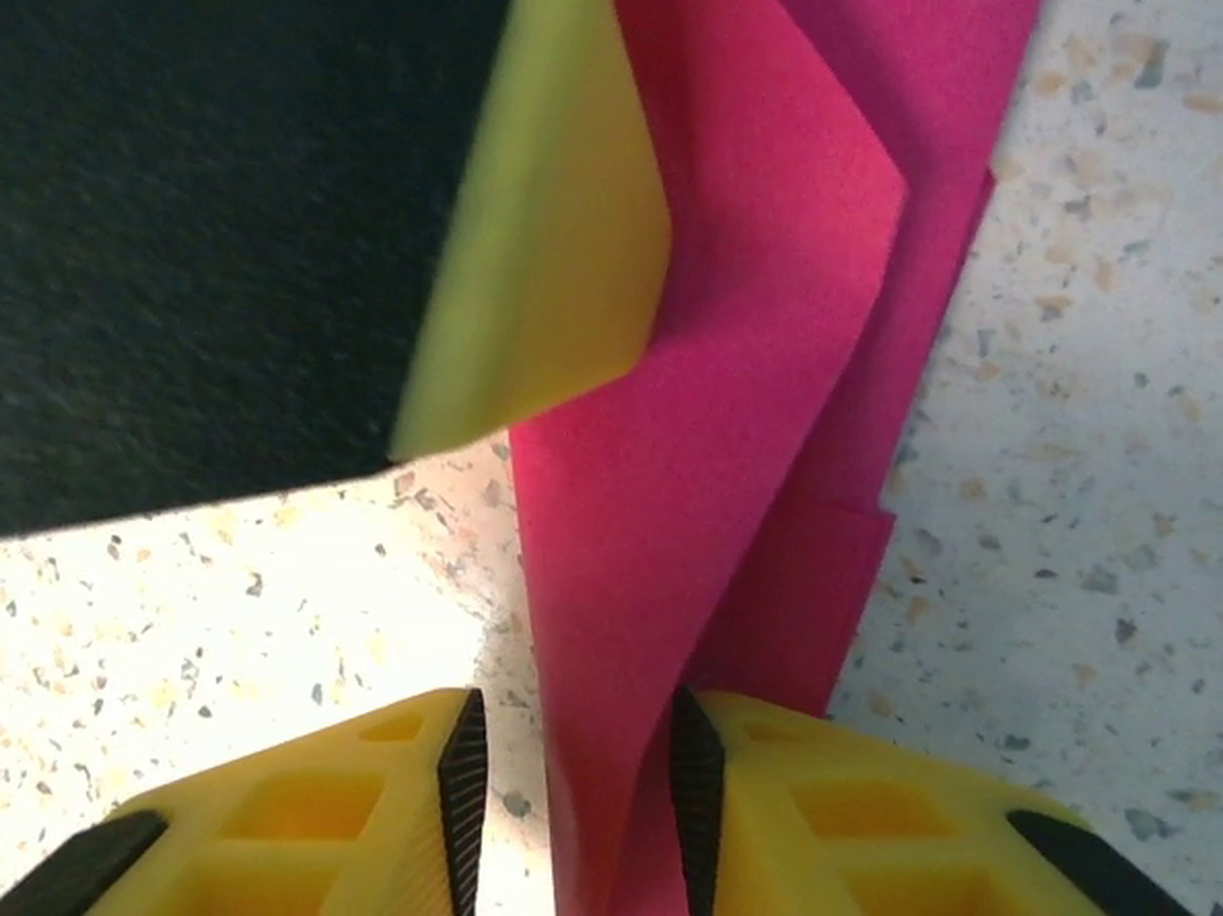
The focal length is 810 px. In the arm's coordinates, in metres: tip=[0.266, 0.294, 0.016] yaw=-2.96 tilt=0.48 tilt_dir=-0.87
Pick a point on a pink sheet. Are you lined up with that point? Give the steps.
Pink sheet: pixel (826, 77)
Spot straight below the gripper: (579, 729)
Error right in the image ≈ 0.027 m
Error up in the image ≈ 0.071 m
Image right, in the arm's axes = (cos(yaw), sin(yaw)) = (cos(-2.96), sin(-2.96)) = (-0.984, -0.181)
Image up, in the arm's axes = (-sin(yaw), cos(yaw)) = (0.181, -0.984)
Move = error right × image right + error up × image up = 0.027 × (-0.984, -0.181) + 0.071 × (0.181, -0.984) = (-0.014, -0.075) m
New position = tip + move = (0.266, 0.294) + (-0.014, -0.075) = (0.252, 0.219) m
Distance to move = √((-0.014)² + (-0.075)²) = 0.076 m
Lined up (within 0.02 m)? 0.076 ≥ 0.02, so no
